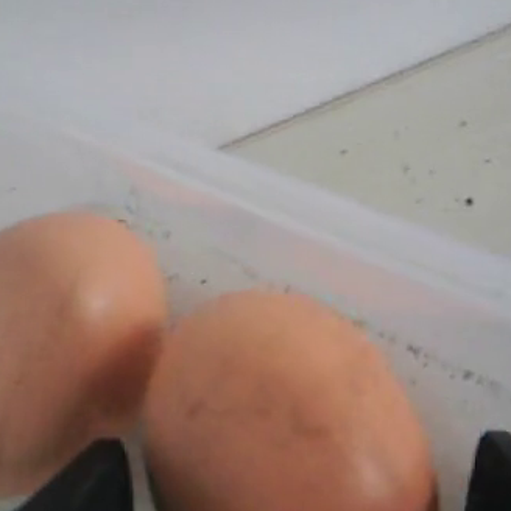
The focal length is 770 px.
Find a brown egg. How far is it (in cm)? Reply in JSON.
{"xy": [292, 474], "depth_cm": 10.0}
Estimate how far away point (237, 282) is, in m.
0.17
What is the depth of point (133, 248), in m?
0.15
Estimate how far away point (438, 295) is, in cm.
15.2
